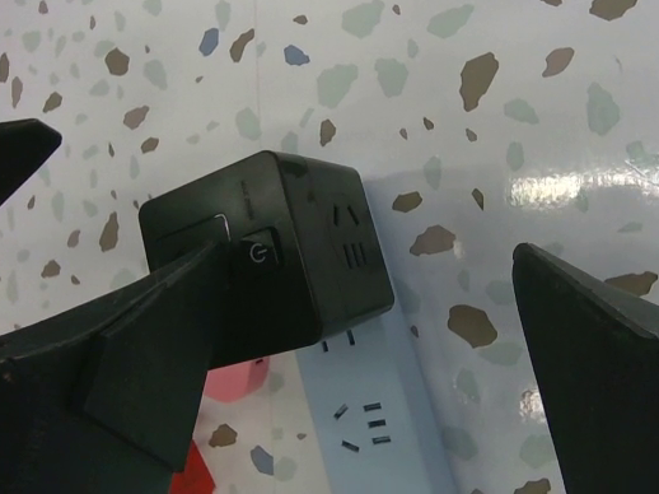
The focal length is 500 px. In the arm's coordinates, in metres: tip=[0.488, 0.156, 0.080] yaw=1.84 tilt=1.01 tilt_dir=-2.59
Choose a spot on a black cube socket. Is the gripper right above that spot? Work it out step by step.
Black cube socket: pixel (290, 214)
Spot straight below the gripper: (439, 250)
Error right in the image ≈ -0.020 m
Error up in the image ≈ 0.012 m
Image right, in the arm's axes = (cos(yaw), sin(yaw)) = (cos(1.84), sin(1.84)) = (-0.266, 0.964)
Image up, in the arm's axes = (-sin(yaw), cos(yaw)) = (-0.964, -0.266)
Move = error right × image right + error up × image up = -0.020 × (-0.266, 0.964) + 0.012 × (-0.964, -0.266) = (-0.006, -0.022) m
Target = tip + move = (0.488, 0.156) + (-0.006, -0.022) = (0.482, 0.134) m
Distance to move = √((-0.006)² + (-0.022)²) = 0.023 m
Lined up (within 0.02 m)? 0.023 ≥ 0.02, so no
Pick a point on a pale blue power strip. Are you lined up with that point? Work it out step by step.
Pale blue power strip: pixel (367, 391)
Spot straight below the gripper: (439, 250)
Error right in the image ≈ -0.023 m
Error up in the image ≈ -0.056 m
Image right, in the arm's axes = (cos(yaw), sin(yaw)) = (cos(1.84), sin(1.84)) = (-0.266, 0.964)
Image up, in the arm's axes = (-sin(yaw), cos(yaw)) = (-0.964, -0.266)
Move = error right × image right + error up × image up = -0.023 × (-0.266, 0.964) + (-0.056) × (-0.964, -0.266) = (0.060, -0.007) m
Target = tip + move = (0.488, 0.156) + (0.060, -0.007) = (0.548, 0.149) m
Distance to move = √(0.060² + (-0.007)²) = 0.060 m
Lined up (within 0.02 m)? 0.060 ≥ 0.02, so no
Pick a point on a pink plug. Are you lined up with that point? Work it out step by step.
Pink plug: pixel (230, 382)
Spot straight below the gripper: (439, 250)
Error right in the image ≈ -0.099 m
Error up in the image ≈ -0.064 m
Image right, in the arm's axes = (cos(yaw), sin(yaw)) = (cos(1.84), sin(1.84)) = (-0.266, 0.964)
Image up, in the arm's axes = (-sin(yaw), cos(yaw)) = (-0.964, -0.266)
Move = error right × image right + error up × image up = -0.099 × (-0.266, 0.964) + (-0.064) × (-0.964, -0.266) = (0.088, -0.078) m
Target = tip + move = (0.488, 0.156) + (0.088, -0.078) = (0.576, 0.078) m
Distance to move = √(0.088² + (-0.078)²) = 0.118 m
Lined up (within 0.02 m)? 0.118 ≥ 0.02, so no
